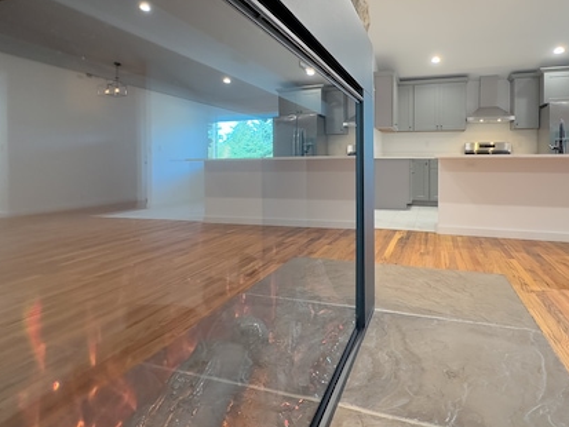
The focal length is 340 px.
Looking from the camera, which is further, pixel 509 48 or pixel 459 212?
pixel 509 48

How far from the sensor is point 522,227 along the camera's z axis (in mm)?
3590

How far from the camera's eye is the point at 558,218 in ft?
11.4

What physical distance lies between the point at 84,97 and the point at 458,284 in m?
2.32

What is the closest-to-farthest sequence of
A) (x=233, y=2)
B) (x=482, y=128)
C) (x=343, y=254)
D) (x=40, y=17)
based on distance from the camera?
1. (x=233, y=2)
2. (x=40, y=17)
3. (x=343, y=254)
4. (x=482, y=128)

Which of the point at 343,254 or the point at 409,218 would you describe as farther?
the point at 409,218

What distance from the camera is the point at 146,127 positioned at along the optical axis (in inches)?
65.7

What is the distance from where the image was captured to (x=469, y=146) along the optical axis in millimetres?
5590

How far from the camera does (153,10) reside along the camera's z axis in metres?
1.23

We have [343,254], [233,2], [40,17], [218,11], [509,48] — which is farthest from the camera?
[509,48]

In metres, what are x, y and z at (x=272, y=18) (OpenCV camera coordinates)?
(-0.02, -0.41, 0.68)

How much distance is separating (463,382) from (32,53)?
6.28ft

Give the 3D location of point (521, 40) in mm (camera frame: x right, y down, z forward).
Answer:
(3183, -2328, 4231)

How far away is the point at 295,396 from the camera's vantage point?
1264mm

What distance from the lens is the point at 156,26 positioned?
1.45 m

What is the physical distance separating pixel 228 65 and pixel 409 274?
1836 millimetres

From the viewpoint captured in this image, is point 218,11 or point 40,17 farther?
point 40,17

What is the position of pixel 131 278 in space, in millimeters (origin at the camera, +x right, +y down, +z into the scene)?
(-777, 318, 1858)

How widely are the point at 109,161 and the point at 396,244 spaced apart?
2703 mm

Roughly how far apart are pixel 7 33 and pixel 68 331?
1095 mm

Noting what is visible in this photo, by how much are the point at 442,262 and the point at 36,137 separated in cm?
273

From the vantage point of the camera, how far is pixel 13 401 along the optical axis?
3.85 feet

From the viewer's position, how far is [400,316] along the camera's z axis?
5.98 feet
